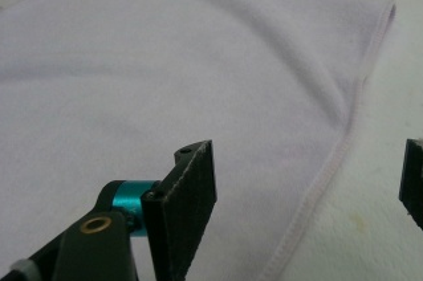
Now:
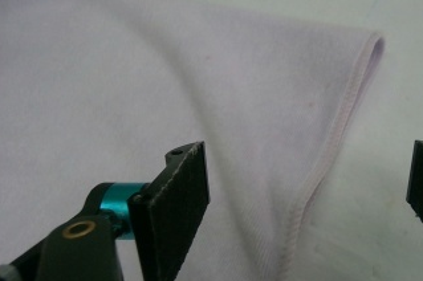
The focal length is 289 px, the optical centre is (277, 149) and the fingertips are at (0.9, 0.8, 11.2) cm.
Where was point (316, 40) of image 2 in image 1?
[349, 5]
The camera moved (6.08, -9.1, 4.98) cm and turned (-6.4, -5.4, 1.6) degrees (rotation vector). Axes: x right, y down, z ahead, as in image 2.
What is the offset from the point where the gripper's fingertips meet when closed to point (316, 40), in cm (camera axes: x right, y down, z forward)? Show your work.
Match in image 1: (349, 5)
Lens distortion: small
With the camera's turn undone = (349, 5) rotated by (6.4, 5.4, -1.6) degrees = (380, -46)
Parallax in y = -46 - 40 = -86 px
Pixels from centre = -46 - 149 = -195 px
Depth = (focal length * move down - pixels from centre * move ahead) / parallax = (289 * (-9.1) - (-195) * 4.98) / (-86) = (-2629.9 - (-971.1)) / (-86) = -1658.8 / (-86) = 19.3 cm
Right of the camera = (x - centre x) * depth / focal length = (316 - 277) * 19.3 / 289 = 2.6 cm
Down from the camera = (y - centre y) * depth / focal length = (40 - 149) * 19.3 / 289 = -7.3 cm
From the fingertips = (right, down, depth) - fingertips = (2.6, -7.3, 19.3) - (0.9, 0.8, 11.2) = (1.7, -8.1, 8.1) cm
Is that point where the fingertips would close? no
